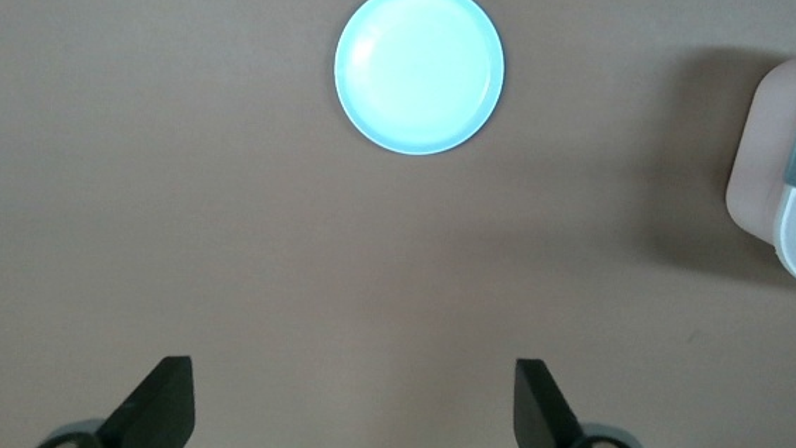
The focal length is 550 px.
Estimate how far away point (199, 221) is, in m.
0.66
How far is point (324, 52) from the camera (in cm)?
61.8
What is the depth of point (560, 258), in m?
0.65
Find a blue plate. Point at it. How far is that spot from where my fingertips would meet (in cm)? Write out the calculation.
Where the fingertips would meet: pixel (353, 390), depth ≈ 16.4 cm
Blue plate: pixel (419, 71), depth ≈ 61.1 cm
Ahead = object depth - fingertip depth = 61.1 - 16.4 = 44.7 cm
Right of the fingertips ≈ 4.5 cm
Down from the fingertips ≈ -18.8 cm
Straight-line distance = sqrt(ahead^2 + right^2 + down^2) = sqrt(44.7^2 + 4.5^2 + (-18.8)^2) = 48.7 cm
